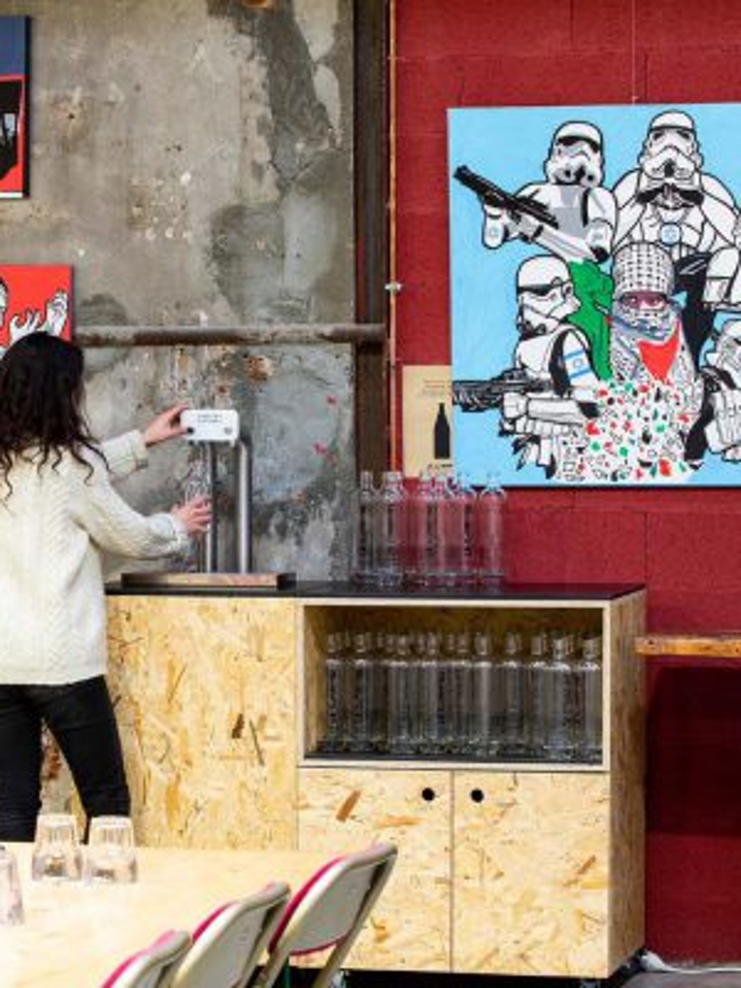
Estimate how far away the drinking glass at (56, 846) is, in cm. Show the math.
Edge pixels: (56, 812), (56, 880)
Physical size: about 11.8 cm
Size in the image = 880 - 812 = 68 px
Focal length: about 2510 px
Distance from the camera = focal length * physical size / size in the image = 2510 * 11.8 / 68 = 435.6 cm
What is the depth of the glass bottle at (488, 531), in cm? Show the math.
Edge pixels: (489, 486), (487, 588)
Physical size: about 29.7 cm
Size in the image = sqrt((489 - 487)^2 + (588 - 486)^2) = 102 px
Distance from the camera = focal length * physical size / size in the image = 2510 * 29.7 / 102 = 730.9 cm
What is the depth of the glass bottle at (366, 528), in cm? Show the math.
Edge pixels: (371, 472), (364, 585)
Physical size: about 33.5 cm
Size in the image = sqrt((371 - 364)^2 + (585 - 472)^2) = 113 px
Distance from the camera = focal length * physical size / size in the image = 2510 * 33.5 / 113 = 744.1 cm
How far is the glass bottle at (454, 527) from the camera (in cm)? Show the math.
Edge pixels: (457, 484), (453, 585)
Physical size: about 29.6 cm
Size in the image = sqrt((457 - 453)^2 + (585 - 484)^2) = 101 px
Distance from the camera = focal length * physical size / size in the image = 2510 * 29.6 / 101 = 735.6 cm
